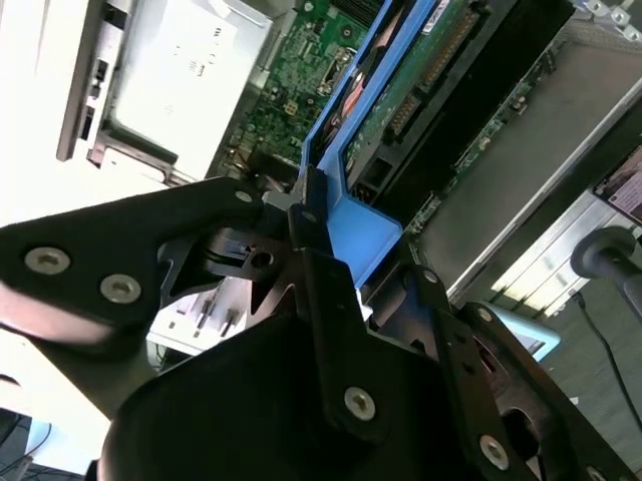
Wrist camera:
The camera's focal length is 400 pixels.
measured depth of the surface at (85, 430) (centimetres):
6.4
the surface at (353, 298) range from camera (centimetres):
8.9
depth of the surface at (104, 191) (centimetres):
30.9
greater camera distance (the surface at (335, 110), the surface at (586, 390)):
surface at (586, 390)
the surface at (279, 347) distance from lens (centimetres):
7.5
Distance (the surface at (104, 191), the surface at (279, 347)) (centimetres):
28.9
